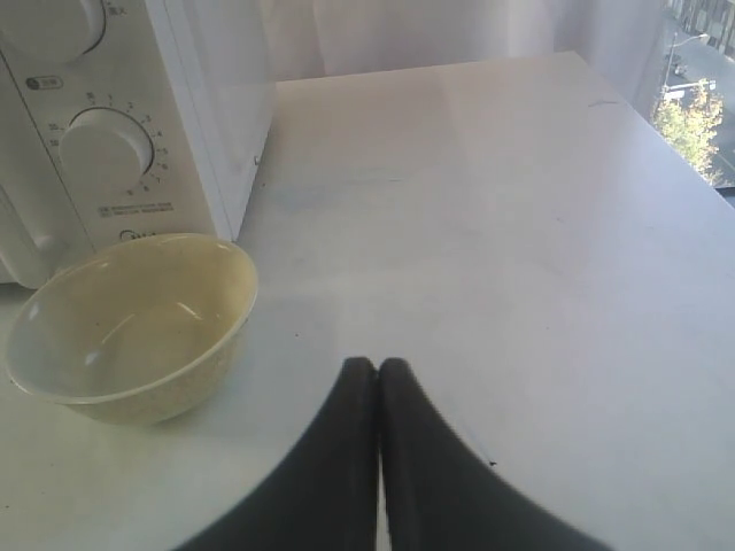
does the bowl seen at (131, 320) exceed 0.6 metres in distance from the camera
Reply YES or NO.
NO

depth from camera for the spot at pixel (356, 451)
8.1 centimetres, roughly.

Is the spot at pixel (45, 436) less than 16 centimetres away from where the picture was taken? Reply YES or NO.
NO

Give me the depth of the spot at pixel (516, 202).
Maybe 46.4 centimetres.

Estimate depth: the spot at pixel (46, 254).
Roughly 36.4 centimetres.

